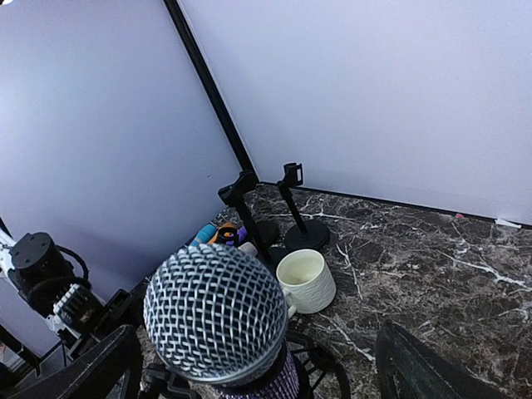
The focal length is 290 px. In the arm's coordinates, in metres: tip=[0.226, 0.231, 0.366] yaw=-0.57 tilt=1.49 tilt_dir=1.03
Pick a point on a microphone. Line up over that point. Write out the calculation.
Microphone: pixel (217, 312)
Going straight down, the gripper lands at: (259, 344)
Gap right in the image ≈ -0.004 m
Gap up in the image ≈ -0.003 m
Image right, in the arm's axes = (cos(yaw), sin(yaw)) = (cos(-0.57), sin(-0.57)) = (0.842, -0.540)
Image up, in the arm's axes = (-sin(yaw), cos(yaw)) = (0.540, 0.842)
Move = gap right * image right + gap up * image up = -0.004 * (0.842, -0.540) + (-0.003) * (0.540, 0.842) = (-0.005, 0.000) m
Goal = tip + move = (0.226, 0.231) + (-0.005, 0.000) = (0.221, 0.231) m
Length of the move = sqrt((-0.005)^2 + 0.000^2) = 0.005 m
Lined up to begin with (within 0.02 m)? 0.005 < 0.02, so yes
